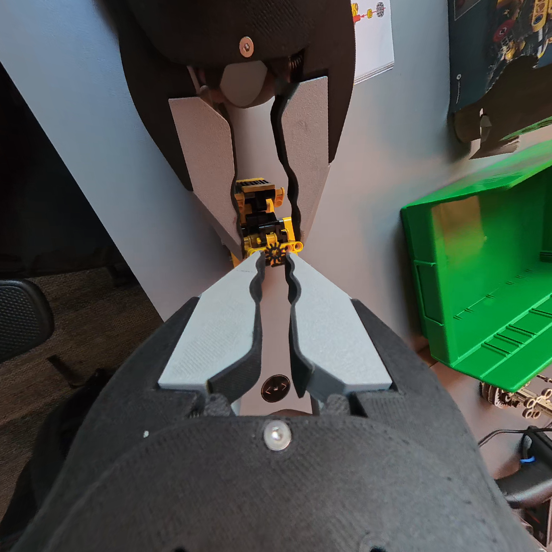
Please report the distance between the lens and the instruction sheet at x=373, y=38. Give it in cm. Number only.
Answer: 21.6
Tell me how far into the scene pixel x=156, y=22 sits, measured from the camera. Give it in cm. Number only.
Answer: 8.1
Compute the depth of the lego box at x=501, y=53 in camera coordinates. Give it in cm. Number only.
Answer: 20.7
